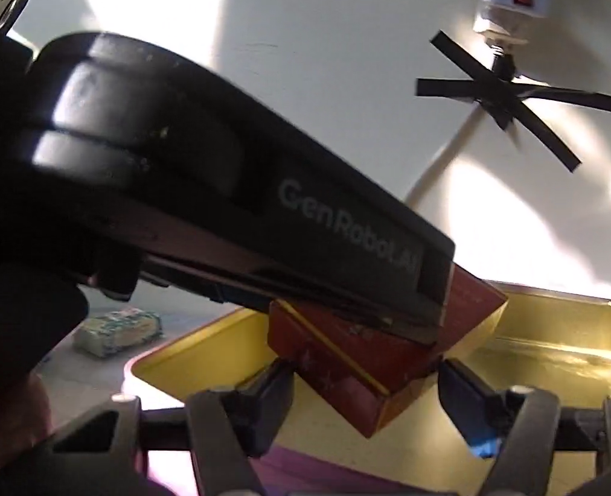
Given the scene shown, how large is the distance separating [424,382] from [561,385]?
26.5cm

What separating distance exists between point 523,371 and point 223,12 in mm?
451

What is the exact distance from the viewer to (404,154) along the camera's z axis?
0.433 metres

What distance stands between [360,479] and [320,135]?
35.6 cm

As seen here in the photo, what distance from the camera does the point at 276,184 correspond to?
0.203ft

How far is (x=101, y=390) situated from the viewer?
303mm

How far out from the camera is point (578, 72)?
1.291 ft

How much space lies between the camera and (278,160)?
0.061 metres

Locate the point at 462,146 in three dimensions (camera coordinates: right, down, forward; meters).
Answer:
(0.155, -0.104, 0.425)

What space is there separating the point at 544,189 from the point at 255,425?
1.419 ft

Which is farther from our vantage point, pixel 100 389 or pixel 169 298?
pixel 169 298

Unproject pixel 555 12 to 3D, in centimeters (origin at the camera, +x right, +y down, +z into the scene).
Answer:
(25.8, -26.0, 38.1)

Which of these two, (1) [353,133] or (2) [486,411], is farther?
(1) [353,133]

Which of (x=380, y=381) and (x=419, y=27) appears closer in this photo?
(x=380, y=381)

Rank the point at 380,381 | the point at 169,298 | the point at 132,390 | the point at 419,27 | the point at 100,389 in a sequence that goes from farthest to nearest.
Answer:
the point at 169,298
the point at 419,27
the point at 100,389
the point at 132,390
the point at 380,381

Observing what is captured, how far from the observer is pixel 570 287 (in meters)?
0.446

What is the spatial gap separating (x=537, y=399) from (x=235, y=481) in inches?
2.54

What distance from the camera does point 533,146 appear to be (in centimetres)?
41.7

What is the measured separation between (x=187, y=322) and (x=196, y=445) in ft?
1.314

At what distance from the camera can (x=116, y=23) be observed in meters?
0.425

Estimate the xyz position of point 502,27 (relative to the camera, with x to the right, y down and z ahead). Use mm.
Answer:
(180, -214, 362)

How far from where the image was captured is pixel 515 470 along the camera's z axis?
6.0 cm

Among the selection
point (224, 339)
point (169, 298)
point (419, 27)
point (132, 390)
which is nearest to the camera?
point (132, 390)
